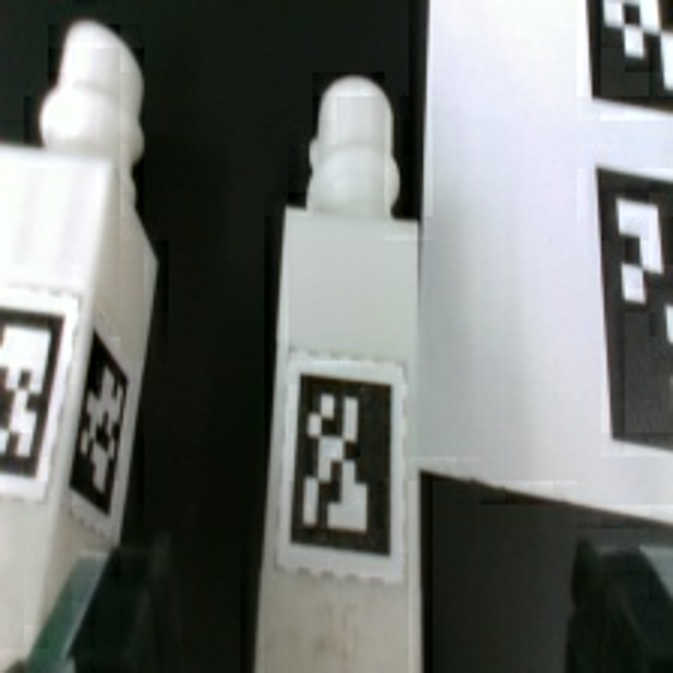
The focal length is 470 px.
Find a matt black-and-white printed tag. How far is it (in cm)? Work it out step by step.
Pixel: (341, 488)
Edges: (284, 465), (401, 468)
Size in the image = sqrt((401 - 284)**2 + (468 - 465)**2) = 117 px
Real size ~ 2.4 cm
Depth = focal length * real size / size in the image = 470 * 2.4 / 117 = 9.6 cm
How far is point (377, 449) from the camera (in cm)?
9.6
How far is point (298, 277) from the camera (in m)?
0.104
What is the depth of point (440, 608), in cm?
11.9
